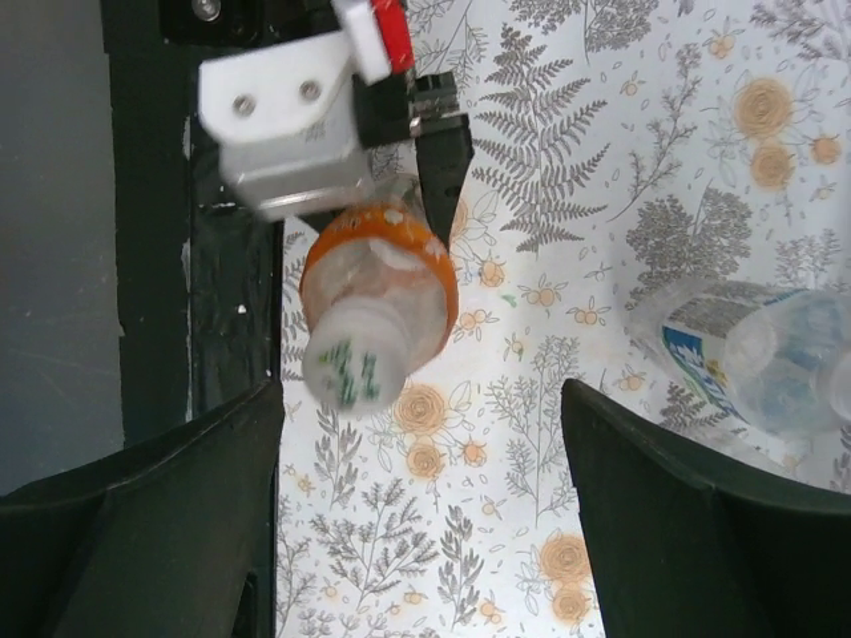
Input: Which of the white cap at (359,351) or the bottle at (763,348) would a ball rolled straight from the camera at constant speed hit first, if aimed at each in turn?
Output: the white cap
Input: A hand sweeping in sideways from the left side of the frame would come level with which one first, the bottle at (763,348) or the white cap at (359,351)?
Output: the white cap
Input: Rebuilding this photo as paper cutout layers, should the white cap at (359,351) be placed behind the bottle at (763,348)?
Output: no
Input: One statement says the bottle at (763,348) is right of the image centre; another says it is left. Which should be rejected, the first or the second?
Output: the second
